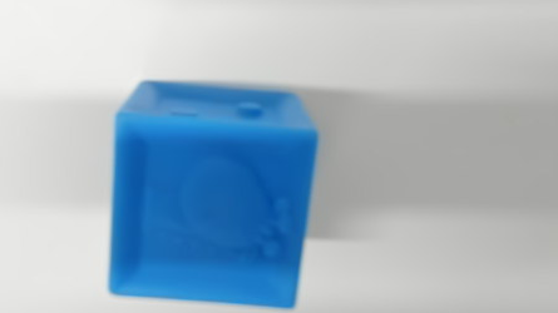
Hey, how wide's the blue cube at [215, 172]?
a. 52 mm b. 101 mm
a. 52 mm
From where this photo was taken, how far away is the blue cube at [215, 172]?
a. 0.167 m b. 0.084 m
a. 0.167 m
